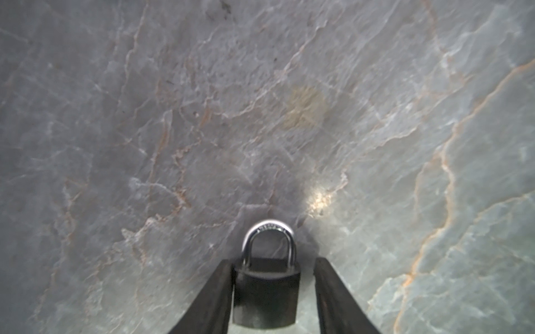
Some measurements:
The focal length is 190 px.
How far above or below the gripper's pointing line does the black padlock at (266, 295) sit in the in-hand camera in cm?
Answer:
Moving 0.3 cm down aligns it.
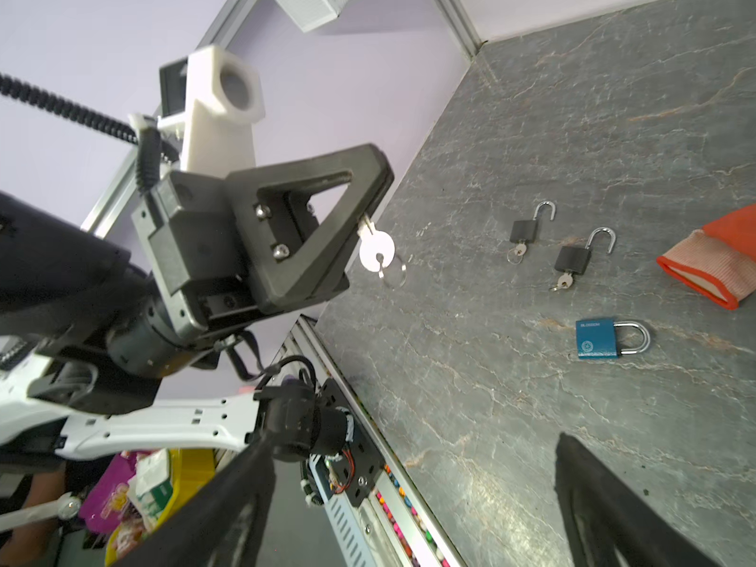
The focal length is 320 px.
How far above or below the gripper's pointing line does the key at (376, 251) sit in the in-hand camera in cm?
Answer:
Moving 2.6 cm up aligns it.
